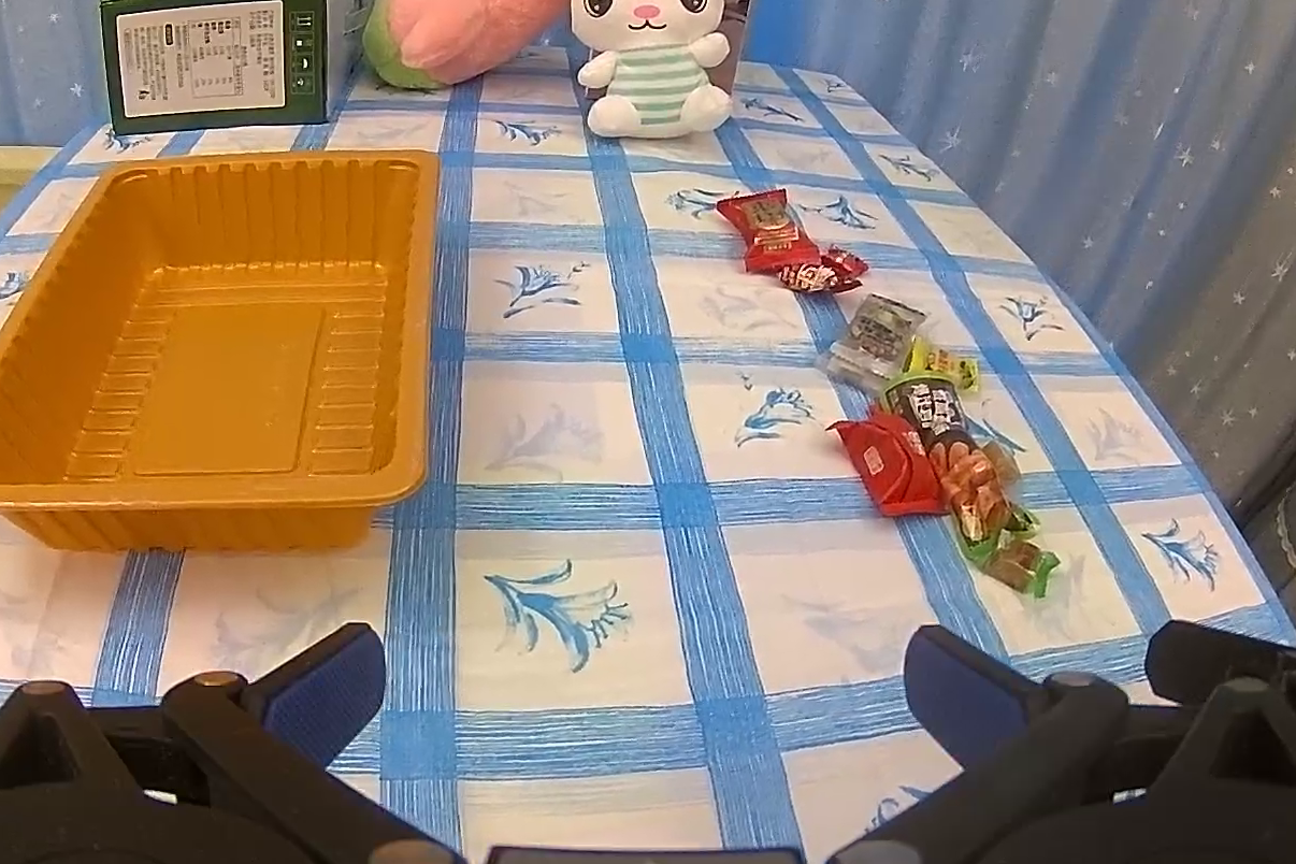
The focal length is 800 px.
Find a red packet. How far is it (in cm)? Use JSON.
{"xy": [884, 452], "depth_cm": 38.7}
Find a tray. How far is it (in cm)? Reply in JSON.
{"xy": [211, 365], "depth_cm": 38.4}
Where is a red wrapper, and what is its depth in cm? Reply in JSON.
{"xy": [765, 220], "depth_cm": 51.5}
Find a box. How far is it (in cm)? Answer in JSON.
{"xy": [246, 31], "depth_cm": 52.7}
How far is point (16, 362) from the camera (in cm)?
28.5
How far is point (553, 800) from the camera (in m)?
0.260
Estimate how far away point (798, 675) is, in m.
0.311
